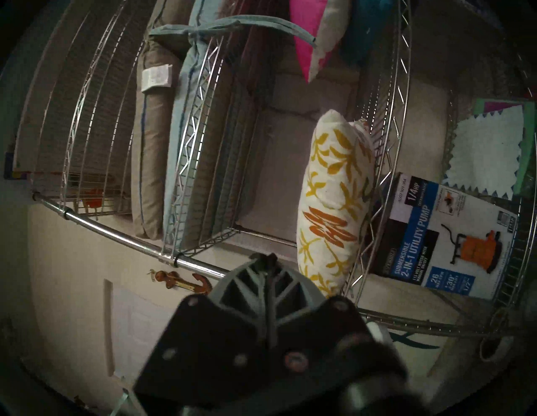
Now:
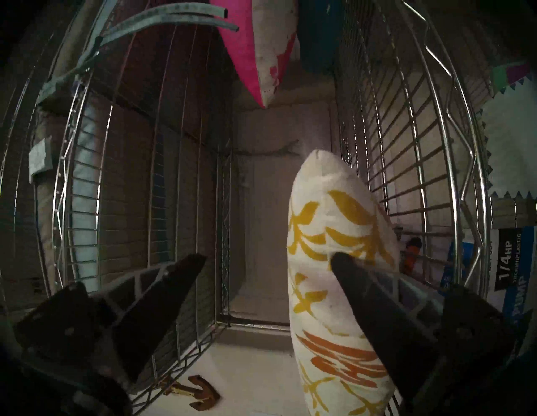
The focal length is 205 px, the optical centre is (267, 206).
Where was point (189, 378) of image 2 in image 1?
[193, 274]
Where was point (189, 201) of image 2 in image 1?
[239, 134]
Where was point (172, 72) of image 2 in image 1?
[250, 40]
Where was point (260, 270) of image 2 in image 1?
[265, 203]
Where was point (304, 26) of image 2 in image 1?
[350, 33]
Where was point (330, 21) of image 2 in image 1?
[367, 37]
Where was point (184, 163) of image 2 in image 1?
[242, 107]
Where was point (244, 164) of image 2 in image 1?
[273, 118]
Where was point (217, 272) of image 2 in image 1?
[240, 192]
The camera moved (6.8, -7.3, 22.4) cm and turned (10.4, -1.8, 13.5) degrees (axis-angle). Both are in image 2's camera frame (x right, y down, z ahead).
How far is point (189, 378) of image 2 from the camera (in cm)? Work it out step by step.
Match in image 1: (193, 274)
Lens distortion: too large to triangulate
Depth by eye ≈ 65.9 cm
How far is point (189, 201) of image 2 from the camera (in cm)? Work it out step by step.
Match in image 1: (239, 134)
Lens distortion: small
Corrected for the turn = (239, 134) rotated by (-10.4, 1.8, -13.5) degrees = (236, 181)
Disparity in x = 236 - 189 = 47 px
Pixels from centre = 236 - 267 = -31 px
Depth = (focal length * move right - pixels from centre * move ahead) / disparity = (205 * 6.8 - (-31) * 22.4) / 47 = (1394 - (-694.4)) / 47 = 2088.4 / 47 = 44.4 cm
